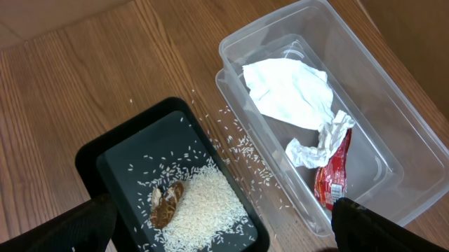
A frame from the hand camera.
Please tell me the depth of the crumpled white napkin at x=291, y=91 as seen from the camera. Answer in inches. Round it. 15 in.
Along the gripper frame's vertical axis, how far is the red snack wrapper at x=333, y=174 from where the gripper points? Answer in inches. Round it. Down 6 in.
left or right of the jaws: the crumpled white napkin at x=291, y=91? Right.
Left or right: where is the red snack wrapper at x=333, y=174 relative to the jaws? Right.
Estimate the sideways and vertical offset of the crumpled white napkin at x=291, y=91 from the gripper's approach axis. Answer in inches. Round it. Right 4 in / down 2 in.
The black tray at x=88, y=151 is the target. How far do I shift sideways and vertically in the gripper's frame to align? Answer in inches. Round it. Left 8 in / down 5 in.
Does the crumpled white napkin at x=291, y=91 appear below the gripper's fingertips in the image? No.
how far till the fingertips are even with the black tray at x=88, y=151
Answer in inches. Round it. 9 in.
